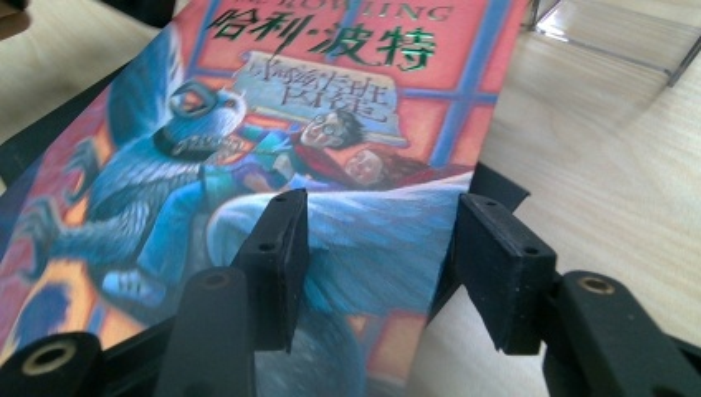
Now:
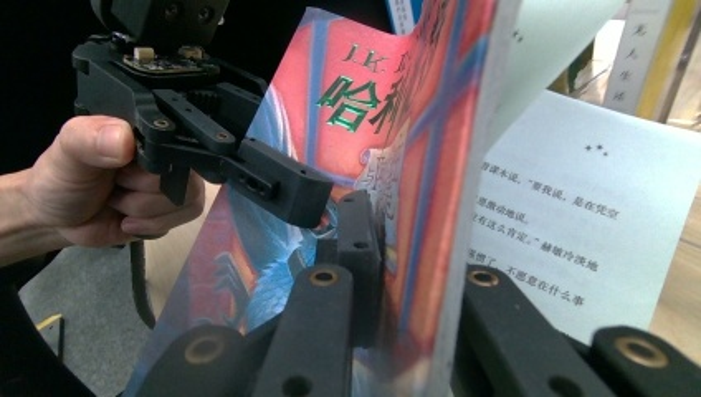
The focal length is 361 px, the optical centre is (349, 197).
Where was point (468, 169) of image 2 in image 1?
moved
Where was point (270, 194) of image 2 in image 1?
moved
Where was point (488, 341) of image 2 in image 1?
on the gripper
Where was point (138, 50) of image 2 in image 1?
out of view
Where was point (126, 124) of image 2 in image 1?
out of view
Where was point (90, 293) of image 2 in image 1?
out of view
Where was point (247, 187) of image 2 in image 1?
moved
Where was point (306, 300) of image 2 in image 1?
on the gripper
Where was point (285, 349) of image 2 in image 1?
on the gripper
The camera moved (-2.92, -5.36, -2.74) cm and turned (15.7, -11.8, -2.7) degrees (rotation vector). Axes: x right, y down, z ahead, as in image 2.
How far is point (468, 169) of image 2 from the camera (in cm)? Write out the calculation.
In image 1: it moved, so can't triangulate
Depth by eye ~ 5.9 cm
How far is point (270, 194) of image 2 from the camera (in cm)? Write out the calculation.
In image 1: it moved, so can't triangulate
Depth by eye ~ 14.2 cm
